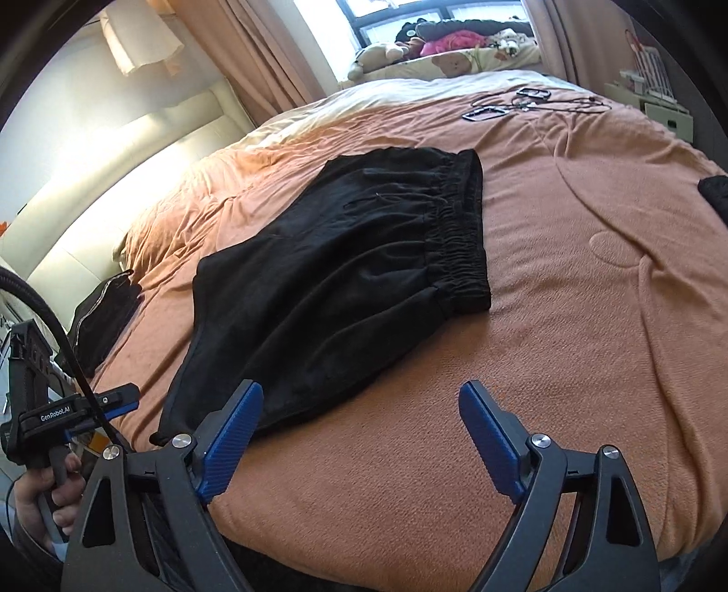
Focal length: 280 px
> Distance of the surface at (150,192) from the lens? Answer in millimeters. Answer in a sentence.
The surface at (150,192) sits 989 mm from the camera.
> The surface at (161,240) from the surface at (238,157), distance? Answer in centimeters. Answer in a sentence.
A string stretched from the surface at (161,240) to the surface at (238,157) would measure 43 cm.
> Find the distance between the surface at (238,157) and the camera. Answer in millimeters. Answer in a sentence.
The surface at (238,157) is at a depth of 876 mm.
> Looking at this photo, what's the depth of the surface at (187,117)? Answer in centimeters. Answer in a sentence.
Relative to the camera, the surface at (187,117) sits at a depth of 112 cm.
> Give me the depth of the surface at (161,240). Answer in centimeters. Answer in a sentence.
The surface at (161,240) appears at a camera distance of 68 cm.
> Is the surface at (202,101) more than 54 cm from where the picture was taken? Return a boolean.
true
